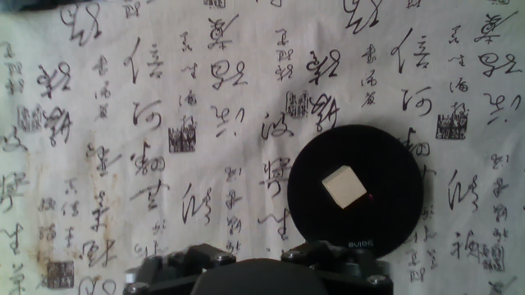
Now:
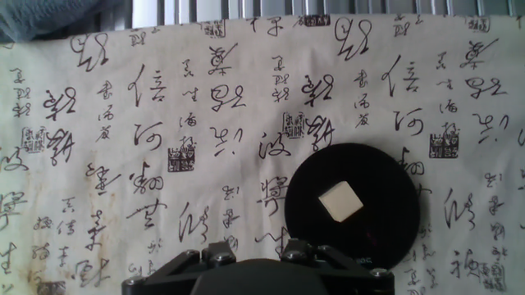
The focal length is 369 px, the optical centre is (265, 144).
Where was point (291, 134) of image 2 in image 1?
[295, 114]
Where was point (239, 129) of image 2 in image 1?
[241, 109]
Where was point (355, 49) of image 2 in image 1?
[364, 22]
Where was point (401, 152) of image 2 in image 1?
[407, 133]
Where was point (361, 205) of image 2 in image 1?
[364, 191]
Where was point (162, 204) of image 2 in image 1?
[164, 185]
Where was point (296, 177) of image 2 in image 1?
[299, 160]
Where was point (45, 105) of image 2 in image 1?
[39, 81]
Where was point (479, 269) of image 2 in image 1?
[479, 250]
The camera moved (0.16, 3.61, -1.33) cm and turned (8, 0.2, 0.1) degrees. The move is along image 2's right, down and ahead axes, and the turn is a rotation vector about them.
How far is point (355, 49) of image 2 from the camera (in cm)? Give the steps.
Same point in image 1: (364, 22)
Lens distortion: small
Corrected for the turn = (364, 22) rotated by (-8, -0.2, -0.1) degrees = (359, 77)
Disparity in y = 77 - 49 = 28 px
Pixels from centre = 77 - 144 = -67 px
Depth = (focal length · move down - pixels from centre · move ahead) / disparity = (369 · 3.61 - (-67) · (-1.33)) / 28 = (1332.09 - 89.11) / 28 = 1242.98 / 28 = 44.4 cm
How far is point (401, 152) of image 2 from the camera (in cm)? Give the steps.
Same point in image 1: (407, 133)
Lens distortion: small
Corrected for the turn = (407, 133) rotated by (-8, -0.2, -0.1) degrees = (406, 184)
Disparity in y = 184 - 152 = 32 px
Pixels from centre = 184 - 144 = 40 px
Depth = (focal length · move down - pixels from centre · move ahead) / disparity = (369 · 3.61 - 40 · (-1.33)) / 32 = (1332.09 - (-53.2)) / 32 = 1385.29 / 32 = 43.3 cm
